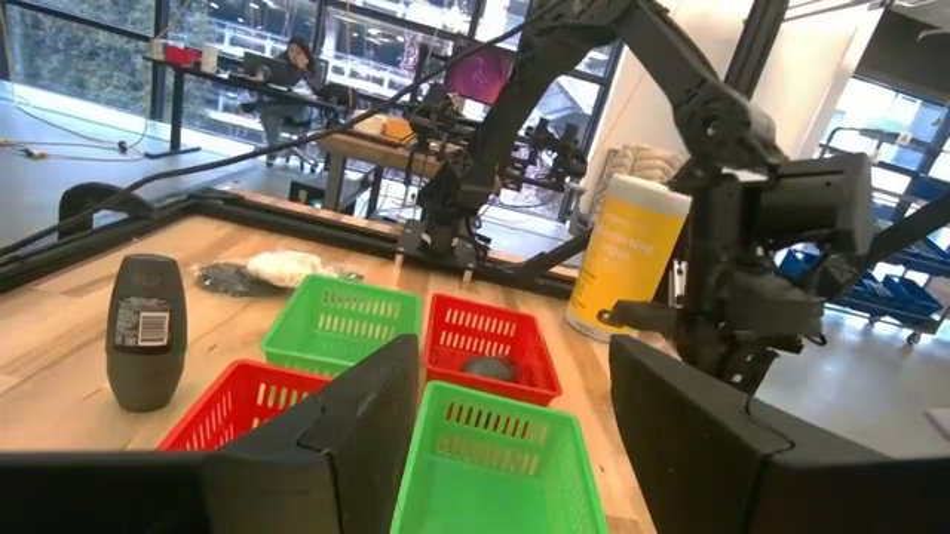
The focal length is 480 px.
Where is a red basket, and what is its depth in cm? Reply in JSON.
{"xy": [256, 390], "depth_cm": 31.3}
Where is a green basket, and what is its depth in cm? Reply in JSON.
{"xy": [499, 476], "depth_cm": 35.3}
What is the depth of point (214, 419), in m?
0.283
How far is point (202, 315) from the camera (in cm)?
45.9
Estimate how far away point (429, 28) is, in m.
3.668
